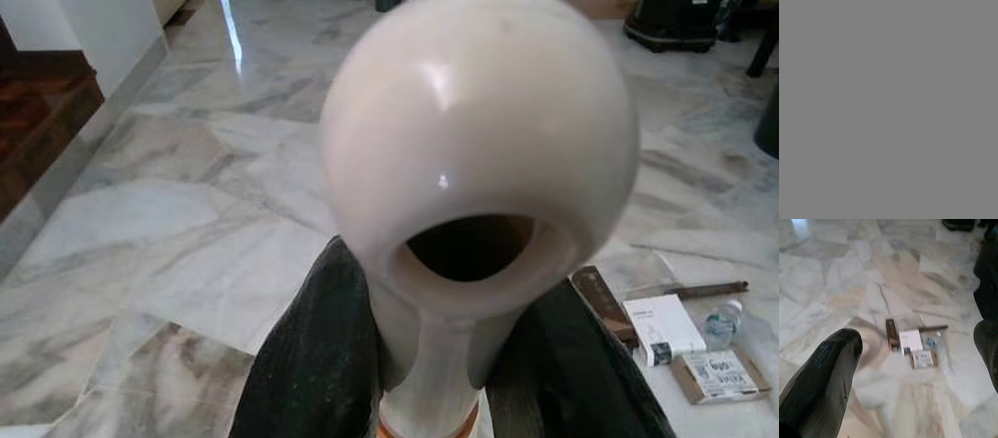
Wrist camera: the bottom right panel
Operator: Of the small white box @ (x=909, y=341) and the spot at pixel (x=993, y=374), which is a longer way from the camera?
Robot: small white box @ (x=909, y=341)
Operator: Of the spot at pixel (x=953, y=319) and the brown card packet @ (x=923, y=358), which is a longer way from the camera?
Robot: spot at pixel (x=953, y=319)
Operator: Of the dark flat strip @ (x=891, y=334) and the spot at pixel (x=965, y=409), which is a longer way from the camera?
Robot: dark flat strip @ (x=891, y=334)
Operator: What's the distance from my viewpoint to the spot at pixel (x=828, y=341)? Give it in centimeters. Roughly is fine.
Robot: 8
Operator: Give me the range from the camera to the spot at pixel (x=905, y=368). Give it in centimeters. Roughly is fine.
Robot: 91
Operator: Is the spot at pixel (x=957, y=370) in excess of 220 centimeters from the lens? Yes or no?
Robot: no
